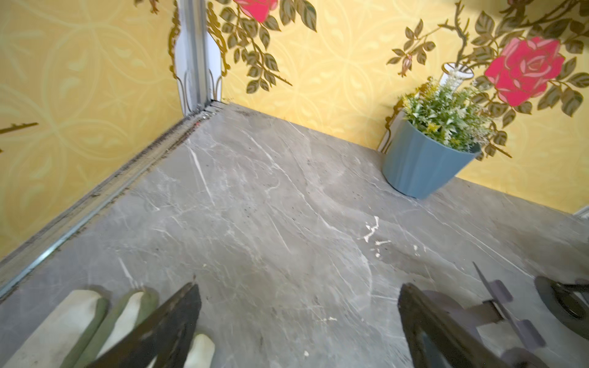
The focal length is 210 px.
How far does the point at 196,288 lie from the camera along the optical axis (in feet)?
0.318

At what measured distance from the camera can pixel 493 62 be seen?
15.38 inches

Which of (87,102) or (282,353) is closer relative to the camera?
(282,353)

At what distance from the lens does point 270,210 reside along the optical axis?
12.31 inches

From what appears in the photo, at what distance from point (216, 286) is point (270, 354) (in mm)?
83

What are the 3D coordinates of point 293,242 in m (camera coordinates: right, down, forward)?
(-0.003, 0.083, 0.283)

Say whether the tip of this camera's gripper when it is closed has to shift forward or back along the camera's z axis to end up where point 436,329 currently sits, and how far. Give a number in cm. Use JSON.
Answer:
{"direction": "back", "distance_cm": 2.7}

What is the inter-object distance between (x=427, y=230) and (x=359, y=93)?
0.974ft

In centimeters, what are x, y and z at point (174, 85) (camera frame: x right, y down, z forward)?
(-25.4, -18.2, 42.9)

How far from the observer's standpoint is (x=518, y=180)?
0.523 metres

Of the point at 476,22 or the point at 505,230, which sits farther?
the point at 505,230

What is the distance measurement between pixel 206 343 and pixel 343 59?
0.481 metres

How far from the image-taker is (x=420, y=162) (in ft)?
1.156

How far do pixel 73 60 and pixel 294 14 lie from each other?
13.77 inches

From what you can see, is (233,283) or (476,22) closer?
(233,283)

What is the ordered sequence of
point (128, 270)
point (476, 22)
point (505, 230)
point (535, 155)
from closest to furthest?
1. point (128, 270)
2. point (476, 22)
3. point (505, 230)
4. point (535, 155)

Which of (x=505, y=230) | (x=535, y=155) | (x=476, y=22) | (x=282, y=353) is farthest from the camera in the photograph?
(x=535, y=155)

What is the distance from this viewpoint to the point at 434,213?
0.393 metres

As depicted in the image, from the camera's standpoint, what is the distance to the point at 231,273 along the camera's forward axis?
23.8 centimetres

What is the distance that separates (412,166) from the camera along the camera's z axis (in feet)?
1.200

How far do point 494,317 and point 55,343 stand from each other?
40.2 cm

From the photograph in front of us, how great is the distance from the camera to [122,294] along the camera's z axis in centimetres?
20.3

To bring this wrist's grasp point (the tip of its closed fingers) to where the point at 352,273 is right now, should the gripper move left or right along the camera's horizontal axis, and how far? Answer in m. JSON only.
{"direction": "right", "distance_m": 0.075}

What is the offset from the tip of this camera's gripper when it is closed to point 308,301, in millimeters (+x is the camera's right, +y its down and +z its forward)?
(15, 81, 139)

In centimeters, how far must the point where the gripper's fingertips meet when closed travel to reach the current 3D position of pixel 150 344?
5.6

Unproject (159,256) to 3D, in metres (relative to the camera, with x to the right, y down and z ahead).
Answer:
(-0.155, 0.083, 0.234)

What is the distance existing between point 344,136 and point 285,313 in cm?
41.2
